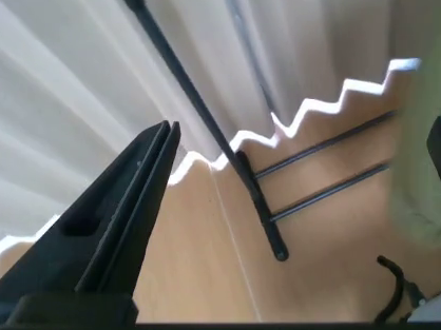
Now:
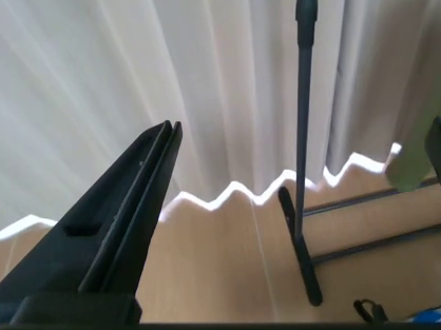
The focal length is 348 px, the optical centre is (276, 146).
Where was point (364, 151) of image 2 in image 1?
[314, 96]
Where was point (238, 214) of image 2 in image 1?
[200, 185]
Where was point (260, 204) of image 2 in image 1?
[219, 171]
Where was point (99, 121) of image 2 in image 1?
[14, 129]
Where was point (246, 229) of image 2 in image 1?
[208, 198]
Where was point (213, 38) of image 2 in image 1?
[97, 17]
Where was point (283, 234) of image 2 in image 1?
[244, 197]
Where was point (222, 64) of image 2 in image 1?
[120, 42]
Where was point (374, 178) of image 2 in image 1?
[330, 122]
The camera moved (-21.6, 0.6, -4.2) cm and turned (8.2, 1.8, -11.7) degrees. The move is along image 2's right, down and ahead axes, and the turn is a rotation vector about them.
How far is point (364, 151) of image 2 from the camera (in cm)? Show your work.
Match in image 1: (314, 96)
Lens distortion: small
Corrected for the turn = (314, 96) rotated by (-8.2, -1.8, 11.7) degrees = (307, 153)
Shift in x = 307 - 364 = -57 px
Pixels from centre = 307 - 276 = 31 px
Depth = (focal length * move right - pixels from centre * move ahead) / shift = (348 * (-21.6) - 31 * (-4.2)) / (-57) = (-7516.8 - (-130.2)) / (-57) = -7386.6 / (-57) = 129.6 cm
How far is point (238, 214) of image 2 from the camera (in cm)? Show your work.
Match in image 1: (200, 185)
Lens distortion: small
Corrected for the turn = (200, 185) rotated by (-8.2, -1.8, 11.7) degrees = (175, 219)
Shift in x = 175 - 238 = -63 px
Pixels from centre = 175 - 276 = -101 px
Depth = (focal length * move right - pixels from centre * move ahead) / shift = (348 * (-21.6) - (-101) * (-4.2)) / (-63) = (-7516.8 - 424.2) / (-63) = -7941 / (-63) = 126.0 cm
